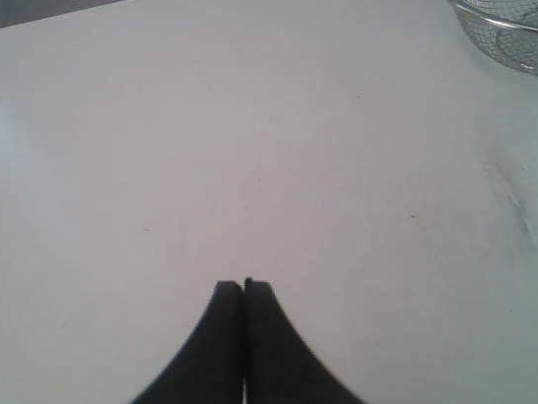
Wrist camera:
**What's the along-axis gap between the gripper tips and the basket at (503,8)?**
Still 35.5 cm.

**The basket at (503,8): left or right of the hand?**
Should be right.

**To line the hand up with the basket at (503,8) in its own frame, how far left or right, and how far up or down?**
Move 23.2 cm to the right and 6.8 cm up.

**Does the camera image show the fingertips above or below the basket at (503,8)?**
The fingertips appear below the basket at (503,8) in the camera image.

